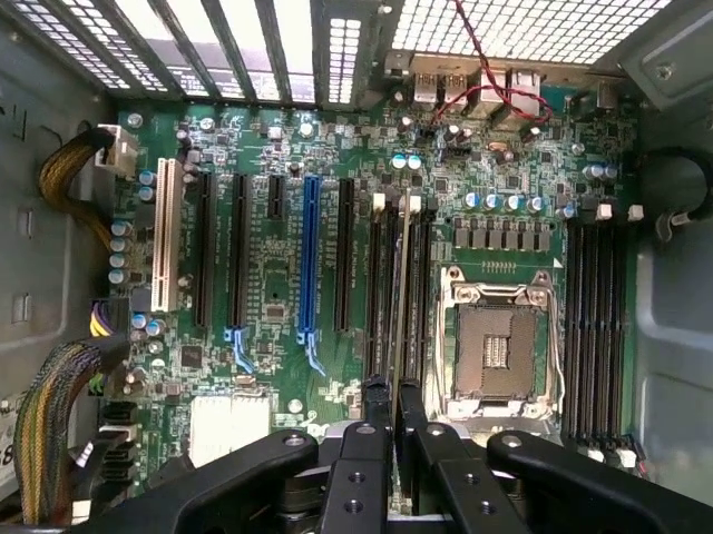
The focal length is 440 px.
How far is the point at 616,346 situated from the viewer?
0.881ft

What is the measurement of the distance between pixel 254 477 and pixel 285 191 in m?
0.191

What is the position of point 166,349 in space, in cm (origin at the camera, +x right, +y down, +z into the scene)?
(-11.1, 4.6, 25.6)

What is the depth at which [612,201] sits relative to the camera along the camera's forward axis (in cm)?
27.4

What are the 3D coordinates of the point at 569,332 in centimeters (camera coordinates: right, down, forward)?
(13.1, 3.7, 26.7)

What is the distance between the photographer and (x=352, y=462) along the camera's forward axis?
0.092 meters

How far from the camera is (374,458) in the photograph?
9.6 centimetres

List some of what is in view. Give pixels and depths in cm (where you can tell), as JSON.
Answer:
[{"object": "ram", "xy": [400, 289]}, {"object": "empty silver-framed processor socket", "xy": [495, 345], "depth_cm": 26.7}, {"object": "green motherboard", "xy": [267, 278], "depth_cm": 26.1}]

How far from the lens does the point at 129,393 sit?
0.243 m

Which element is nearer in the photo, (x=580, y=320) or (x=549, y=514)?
(x=549, y=514)

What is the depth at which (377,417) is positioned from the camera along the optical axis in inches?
4.91

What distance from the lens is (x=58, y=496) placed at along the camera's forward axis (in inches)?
7.05

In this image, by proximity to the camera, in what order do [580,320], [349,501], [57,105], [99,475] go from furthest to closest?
[580,320]
[99,475]
[57,105]
[349,501]

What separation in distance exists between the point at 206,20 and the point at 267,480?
0.175 m

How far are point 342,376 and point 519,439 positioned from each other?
0.547 feet

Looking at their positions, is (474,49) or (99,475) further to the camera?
(99,475)

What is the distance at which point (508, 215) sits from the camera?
270 mm

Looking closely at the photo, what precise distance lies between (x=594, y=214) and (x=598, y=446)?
0.139 metres
